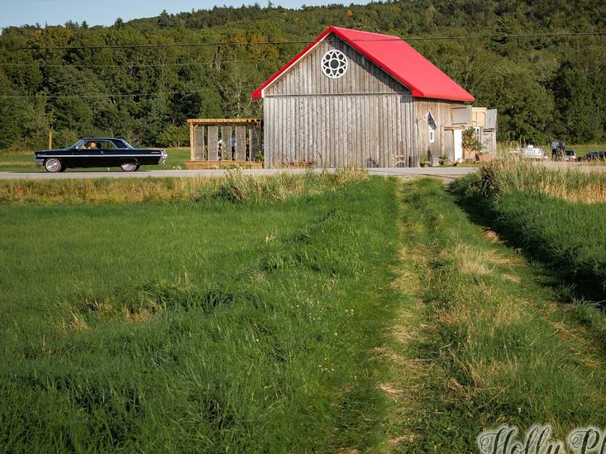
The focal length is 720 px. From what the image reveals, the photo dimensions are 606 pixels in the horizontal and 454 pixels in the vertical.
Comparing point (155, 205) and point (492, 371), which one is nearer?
point (492, 371)

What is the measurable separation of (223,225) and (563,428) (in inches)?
458

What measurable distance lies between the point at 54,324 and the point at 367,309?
3.48 m

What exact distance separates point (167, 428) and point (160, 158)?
3167 cm

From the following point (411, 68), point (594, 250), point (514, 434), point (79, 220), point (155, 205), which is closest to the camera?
point (514, 434)

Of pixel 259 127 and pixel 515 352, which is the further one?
pixel 259 127

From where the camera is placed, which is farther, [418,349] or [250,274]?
[250,274]

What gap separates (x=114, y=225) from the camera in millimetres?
16490

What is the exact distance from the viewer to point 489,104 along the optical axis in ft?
233

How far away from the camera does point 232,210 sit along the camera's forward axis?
1886cm

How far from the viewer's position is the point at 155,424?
4700 millimetres

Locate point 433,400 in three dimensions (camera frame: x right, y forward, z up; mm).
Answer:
(1046, 5734, -1394)

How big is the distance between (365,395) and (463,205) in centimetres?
1347

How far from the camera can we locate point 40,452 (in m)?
4.30

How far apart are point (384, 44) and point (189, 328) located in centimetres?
3659

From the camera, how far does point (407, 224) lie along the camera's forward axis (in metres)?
15.3

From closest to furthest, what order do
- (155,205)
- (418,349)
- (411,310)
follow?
(418,349) < (411,310) < (155,205)

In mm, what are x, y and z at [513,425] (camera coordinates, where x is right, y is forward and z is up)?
(1497, 5062, -1412)

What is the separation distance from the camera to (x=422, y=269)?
10574mm

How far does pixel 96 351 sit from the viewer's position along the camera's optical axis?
21.4ft

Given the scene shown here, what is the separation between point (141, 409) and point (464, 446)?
2.22m

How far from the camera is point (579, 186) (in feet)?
58.5

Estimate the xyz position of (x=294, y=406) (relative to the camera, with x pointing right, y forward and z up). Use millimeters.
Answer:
(-62, 5507, -1372)
